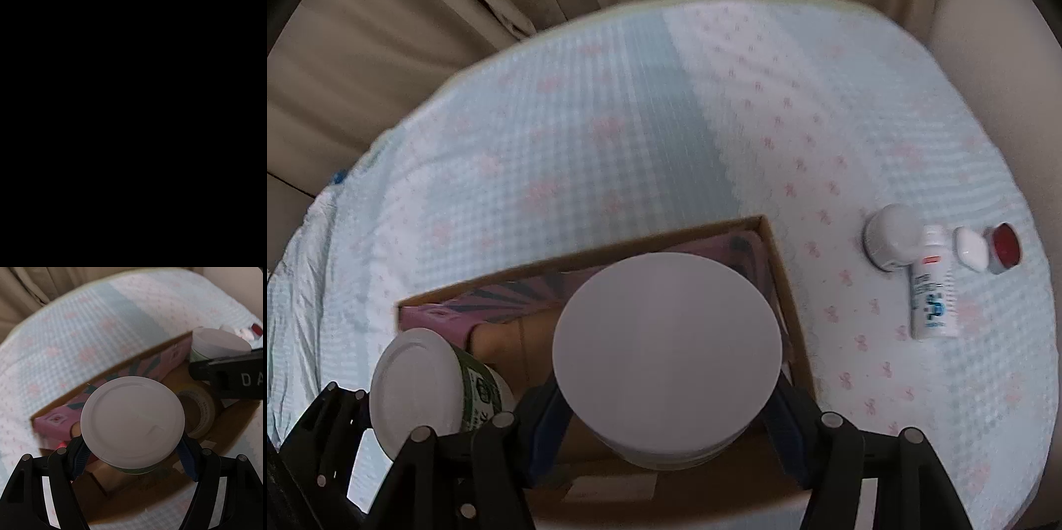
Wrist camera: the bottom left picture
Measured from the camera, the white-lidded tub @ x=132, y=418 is 86 mm away.
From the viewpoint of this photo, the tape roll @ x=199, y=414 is 222 mm away.
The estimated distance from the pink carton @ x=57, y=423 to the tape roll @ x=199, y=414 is 247 mm.
